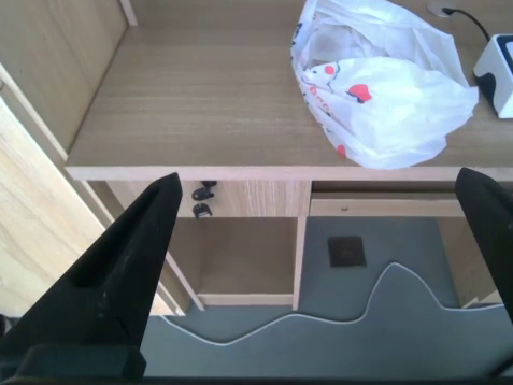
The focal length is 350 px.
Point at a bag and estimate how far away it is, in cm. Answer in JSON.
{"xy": [389, 96], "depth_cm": 37.1}
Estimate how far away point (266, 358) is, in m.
0.943
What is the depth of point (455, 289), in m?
1.050
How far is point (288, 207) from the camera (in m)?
0.546
